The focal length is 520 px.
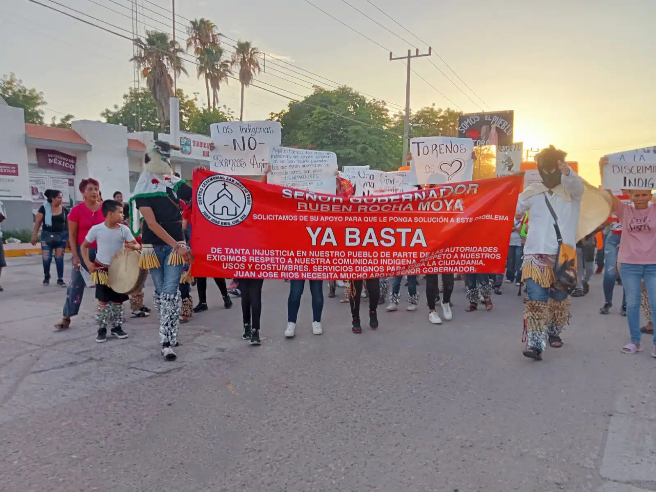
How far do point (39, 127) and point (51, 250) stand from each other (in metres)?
13.8

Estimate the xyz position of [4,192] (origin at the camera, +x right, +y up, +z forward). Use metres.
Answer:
(-11.82, 1.95, 18.81)

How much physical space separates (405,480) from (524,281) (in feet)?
9.83

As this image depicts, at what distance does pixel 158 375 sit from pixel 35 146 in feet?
62.0

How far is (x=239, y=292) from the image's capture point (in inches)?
361

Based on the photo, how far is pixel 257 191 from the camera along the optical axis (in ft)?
18.2

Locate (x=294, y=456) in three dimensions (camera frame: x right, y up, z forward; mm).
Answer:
(-212, -1321, 3232)

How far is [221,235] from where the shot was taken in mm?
5484

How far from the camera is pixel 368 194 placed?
10.5m

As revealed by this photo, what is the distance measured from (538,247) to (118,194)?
8.88m

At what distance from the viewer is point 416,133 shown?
1944 inches

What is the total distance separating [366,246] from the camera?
223 inches

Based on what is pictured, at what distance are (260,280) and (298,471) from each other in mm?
2912

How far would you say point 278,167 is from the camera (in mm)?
7738

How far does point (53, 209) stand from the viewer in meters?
9.76

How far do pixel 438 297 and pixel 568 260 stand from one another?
8.59 feet

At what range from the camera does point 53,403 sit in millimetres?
4070

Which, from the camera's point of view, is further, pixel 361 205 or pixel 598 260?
pixel 598 260

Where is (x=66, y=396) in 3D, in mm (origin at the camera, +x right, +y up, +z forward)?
(-2138, -1229, 4215)

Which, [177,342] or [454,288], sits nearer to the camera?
[177,342]

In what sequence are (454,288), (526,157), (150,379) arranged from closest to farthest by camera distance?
1. (150,379)
2. (454,288)
3. (526,157)

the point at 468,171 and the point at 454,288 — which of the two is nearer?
the point at 468,171

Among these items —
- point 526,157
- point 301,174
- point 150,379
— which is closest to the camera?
point 150,379
